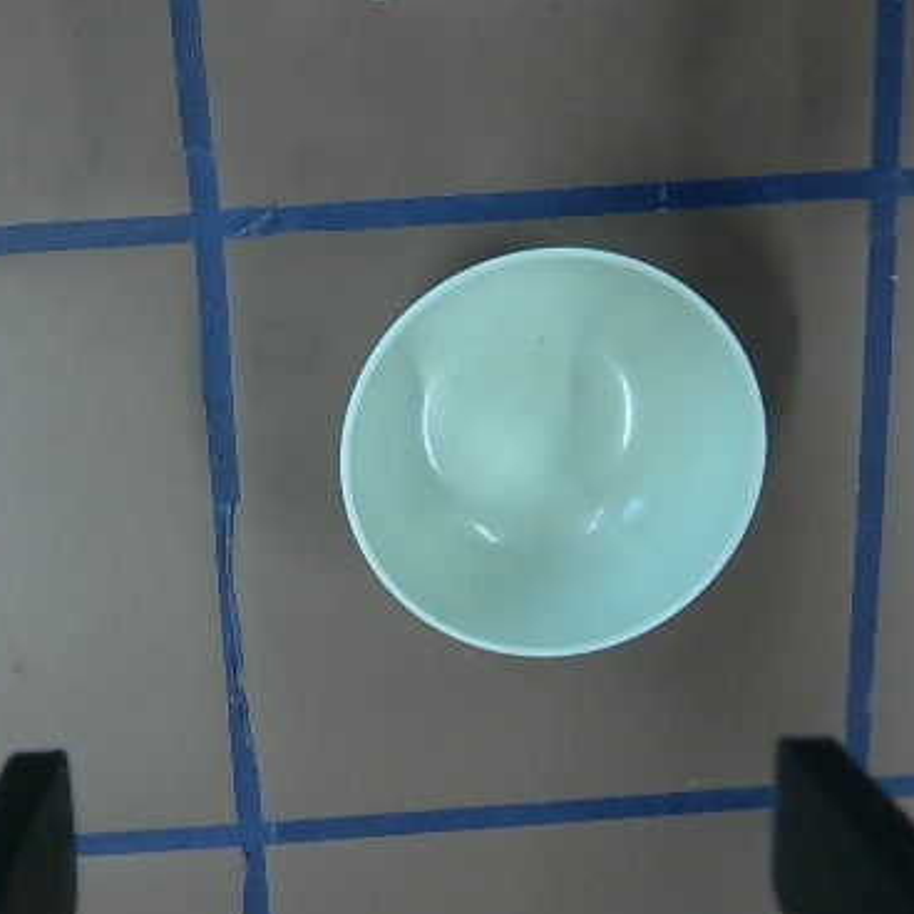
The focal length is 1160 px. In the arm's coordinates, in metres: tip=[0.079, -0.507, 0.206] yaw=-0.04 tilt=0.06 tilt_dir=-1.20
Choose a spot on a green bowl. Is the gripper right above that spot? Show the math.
Green bowl: at (555, 430)
Going straight down, the gripper lands at: (353, 428)
Offset right in the picture ≈ 0.074 m
Offset up in the picture ≈ -0.012 m
Picture right, in the arm's axes = (cos(yaw), sin(yaw)) = (cos(-0.04), sin(-0.04)) = (0.999, -0.040)
Picture up, in the arm's axes = (-sin(yaw), cos(yaw)) = (0.040, 0.999)
Move = offset right × picture right + offset up × picture up = 0.074 × (0.999, -0.040) + (-0.012) × (0.040, 0.999) = (0.073, -0.015) m
New position = tip + move = (0.079, -0.507) + (0.073, -0.015) = (0.152, -0.522) m
Distance to move = √(0.073² + (-0.015)²) = 0.075 m
Lined up (within 0.02 m)? 0.075 ≥ 0.02, so no
